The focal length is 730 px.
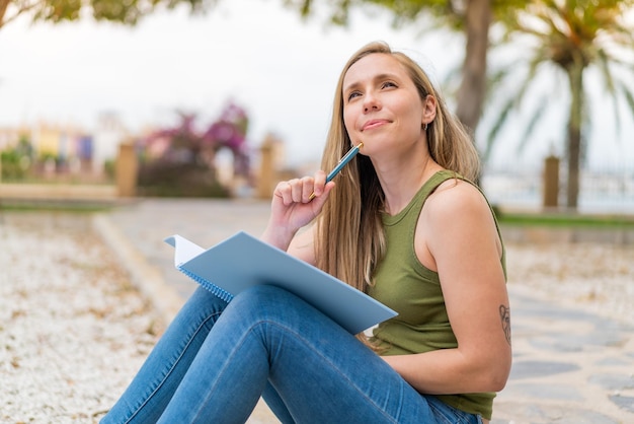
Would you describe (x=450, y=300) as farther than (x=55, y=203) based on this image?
No

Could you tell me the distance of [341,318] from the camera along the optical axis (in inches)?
64.3

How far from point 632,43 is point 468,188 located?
56.2 ft

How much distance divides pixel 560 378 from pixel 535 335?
3.19 feet

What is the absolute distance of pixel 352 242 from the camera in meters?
1.94

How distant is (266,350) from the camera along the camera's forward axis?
1.57 metres

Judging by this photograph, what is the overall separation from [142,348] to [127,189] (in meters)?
16.4

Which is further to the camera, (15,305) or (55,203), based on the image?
(55,203)

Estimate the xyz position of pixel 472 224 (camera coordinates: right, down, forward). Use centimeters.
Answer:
(34, 3, 158)

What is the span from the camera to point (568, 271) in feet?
24.3

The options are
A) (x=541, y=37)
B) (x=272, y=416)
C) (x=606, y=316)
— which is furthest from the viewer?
(x=541, y=37)

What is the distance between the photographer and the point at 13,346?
3.68m

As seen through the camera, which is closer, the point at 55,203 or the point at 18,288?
the point at 18,288

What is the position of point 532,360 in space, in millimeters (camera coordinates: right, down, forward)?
(997, 687, 3383)

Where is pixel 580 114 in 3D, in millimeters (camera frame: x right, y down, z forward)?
(6208, -2300, 17188)

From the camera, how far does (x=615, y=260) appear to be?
8.63m

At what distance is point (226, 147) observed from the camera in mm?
21156

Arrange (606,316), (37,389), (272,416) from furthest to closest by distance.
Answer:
(606,316)
(37,389)
(272,416)

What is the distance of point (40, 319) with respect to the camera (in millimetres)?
4484

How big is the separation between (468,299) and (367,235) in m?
0.42

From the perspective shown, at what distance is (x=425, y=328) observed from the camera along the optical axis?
1780 mm

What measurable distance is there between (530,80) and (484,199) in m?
17.1

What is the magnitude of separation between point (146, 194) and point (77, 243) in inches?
423
